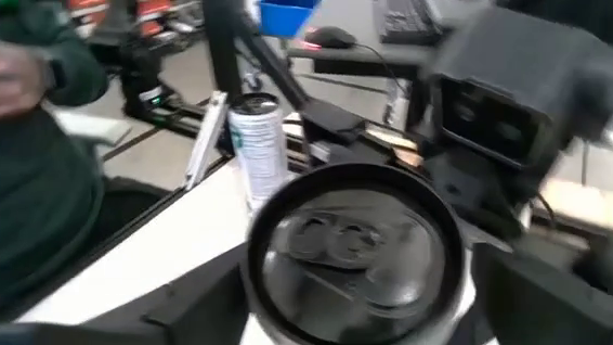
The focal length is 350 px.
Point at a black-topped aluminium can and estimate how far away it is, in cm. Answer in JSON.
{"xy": [353, 269], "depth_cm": 9.6}
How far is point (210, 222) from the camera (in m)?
0.457
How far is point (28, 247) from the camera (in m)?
0.399
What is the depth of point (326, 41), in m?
0.795
